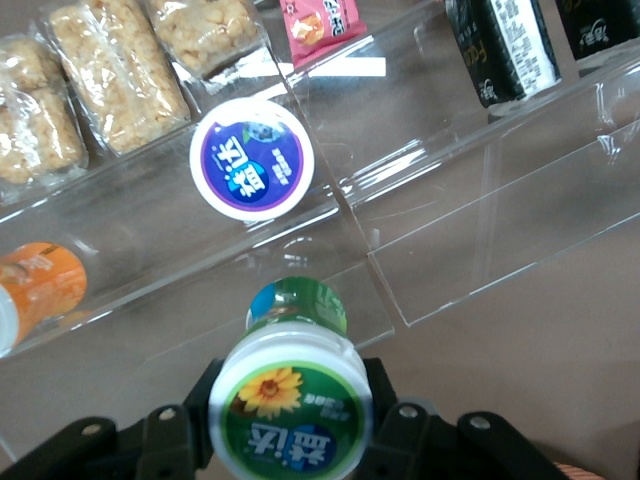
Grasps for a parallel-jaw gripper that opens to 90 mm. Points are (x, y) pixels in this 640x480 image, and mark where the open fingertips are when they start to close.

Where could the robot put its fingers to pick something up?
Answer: [[258, 235], [262, 85]]

